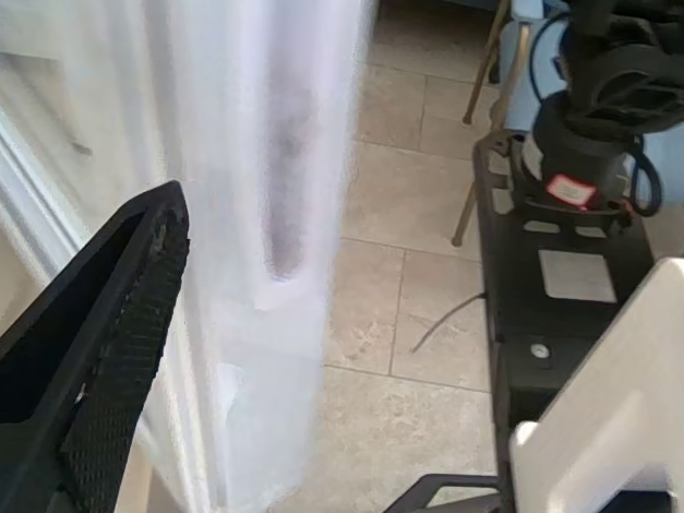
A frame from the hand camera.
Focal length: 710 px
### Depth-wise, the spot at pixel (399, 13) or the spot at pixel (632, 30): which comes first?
the spot at pixel (632, 30)

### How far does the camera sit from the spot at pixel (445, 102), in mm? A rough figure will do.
1994 mm

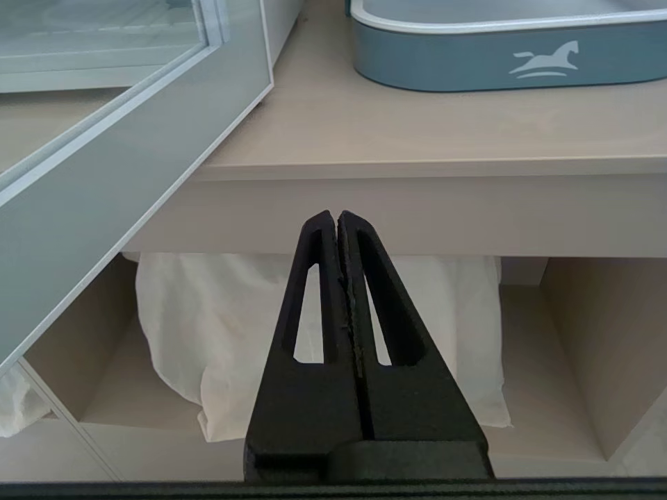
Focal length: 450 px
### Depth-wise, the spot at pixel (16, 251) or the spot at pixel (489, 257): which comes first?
the spot at pixel (16, 251)

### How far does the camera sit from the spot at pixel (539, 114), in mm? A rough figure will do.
392 mm

